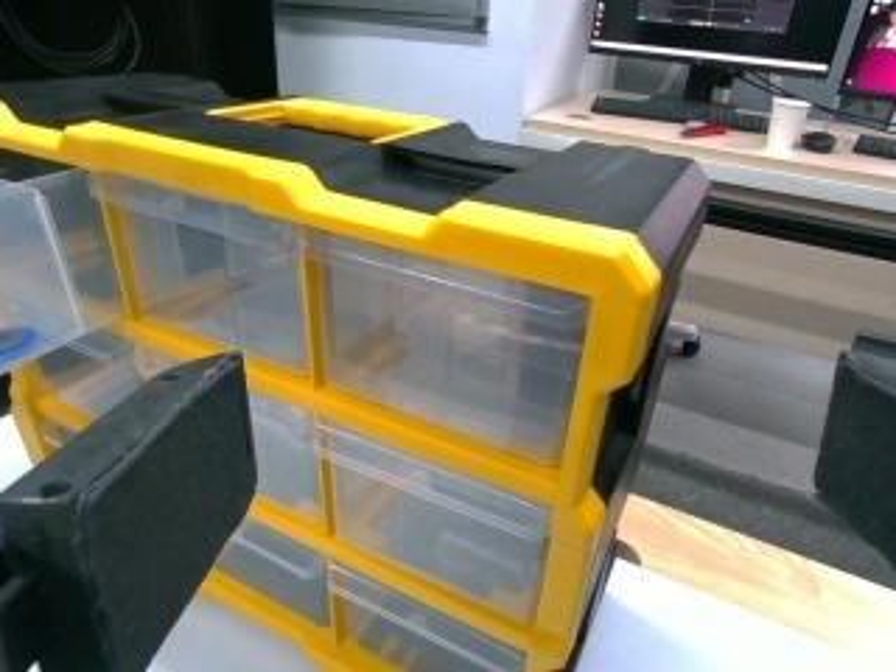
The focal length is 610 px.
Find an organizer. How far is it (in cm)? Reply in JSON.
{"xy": [429, 270], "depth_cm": 21.0}
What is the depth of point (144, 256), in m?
0.30
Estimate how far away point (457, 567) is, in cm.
28.8
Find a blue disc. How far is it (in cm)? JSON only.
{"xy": [4, 343], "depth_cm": 27.2}
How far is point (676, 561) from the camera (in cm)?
49.2
